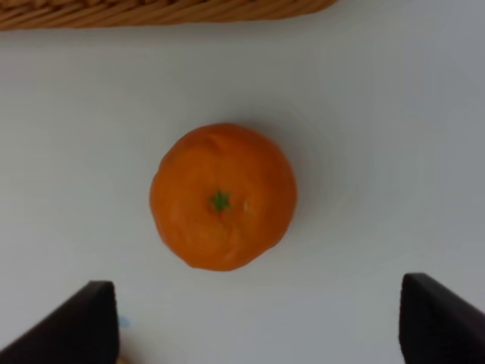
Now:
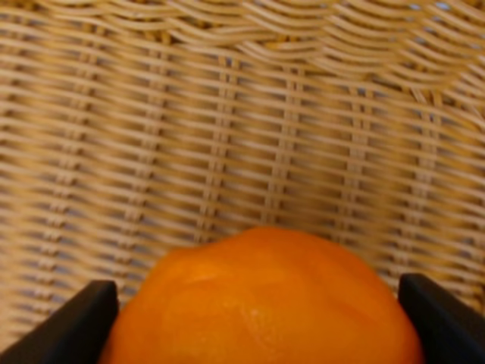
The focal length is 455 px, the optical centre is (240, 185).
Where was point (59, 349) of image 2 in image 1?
on the gripper
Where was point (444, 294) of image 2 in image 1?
on the gripper
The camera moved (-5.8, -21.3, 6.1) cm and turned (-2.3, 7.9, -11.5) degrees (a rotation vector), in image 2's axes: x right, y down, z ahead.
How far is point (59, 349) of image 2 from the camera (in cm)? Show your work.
In image 1: it moves with the camera, so can't triangulate
Depth by eye ~ 9.9 cm
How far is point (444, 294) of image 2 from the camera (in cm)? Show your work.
In image 1: it moves with the camera, so can't triangulate
Depth by eye ~ 10.8 cm
